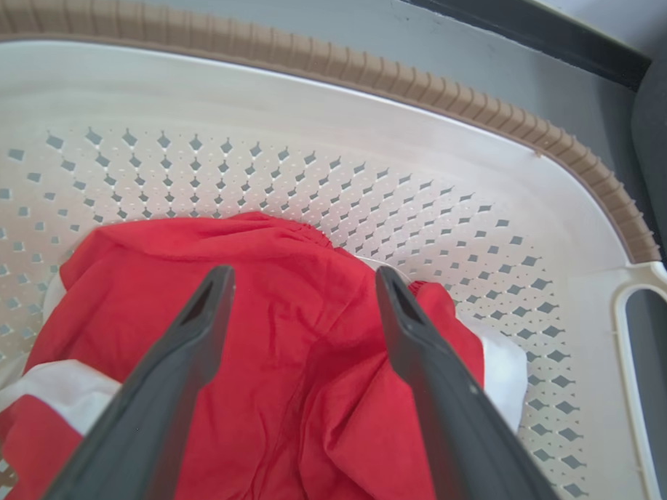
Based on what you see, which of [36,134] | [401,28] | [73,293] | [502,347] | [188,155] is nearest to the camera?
[36,134]

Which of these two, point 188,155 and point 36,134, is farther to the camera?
point 188,155

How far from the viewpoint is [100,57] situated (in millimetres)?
96

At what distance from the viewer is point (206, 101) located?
120 mm

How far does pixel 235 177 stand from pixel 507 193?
130mm

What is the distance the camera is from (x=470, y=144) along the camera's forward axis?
153mm

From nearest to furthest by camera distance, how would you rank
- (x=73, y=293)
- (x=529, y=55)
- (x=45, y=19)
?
(x=45, y=19) < (x=73, y=293) < (x=529, y=55)

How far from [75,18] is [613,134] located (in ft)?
1.797

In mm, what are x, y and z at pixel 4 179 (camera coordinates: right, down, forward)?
(-118, -26, 115)

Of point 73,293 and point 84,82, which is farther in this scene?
point 73,293

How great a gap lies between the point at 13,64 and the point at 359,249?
190mm

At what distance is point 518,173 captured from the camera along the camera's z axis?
0.165 metres

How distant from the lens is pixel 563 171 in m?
0.160

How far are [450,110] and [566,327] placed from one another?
0.126 m

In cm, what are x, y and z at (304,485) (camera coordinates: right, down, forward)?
(-1.5, 12.5, 18.0)

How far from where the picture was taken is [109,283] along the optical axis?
17.9 centimetres

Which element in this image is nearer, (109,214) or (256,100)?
(256,100)

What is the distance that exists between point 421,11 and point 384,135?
0.303 m

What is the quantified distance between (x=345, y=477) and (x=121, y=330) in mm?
142

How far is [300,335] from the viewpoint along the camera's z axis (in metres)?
0.202

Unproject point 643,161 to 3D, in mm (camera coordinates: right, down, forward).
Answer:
(345, -98, 410)

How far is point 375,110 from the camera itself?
0.134 m

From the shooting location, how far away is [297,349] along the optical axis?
8.01 inches
